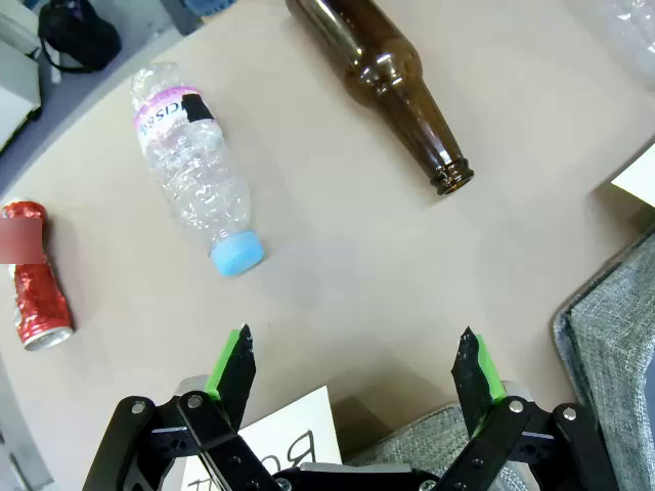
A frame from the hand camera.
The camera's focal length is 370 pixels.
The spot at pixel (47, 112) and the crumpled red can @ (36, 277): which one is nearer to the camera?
crumpled red can @ (36, 277)
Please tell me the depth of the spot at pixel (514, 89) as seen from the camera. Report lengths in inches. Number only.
9.2
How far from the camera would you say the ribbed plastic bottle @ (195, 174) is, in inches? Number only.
8.8
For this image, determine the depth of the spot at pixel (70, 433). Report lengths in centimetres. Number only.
27.2
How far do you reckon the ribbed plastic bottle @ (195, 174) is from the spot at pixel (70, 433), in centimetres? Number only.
29.1
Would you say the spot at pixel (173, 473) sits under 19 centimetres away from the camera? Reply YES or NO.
NO
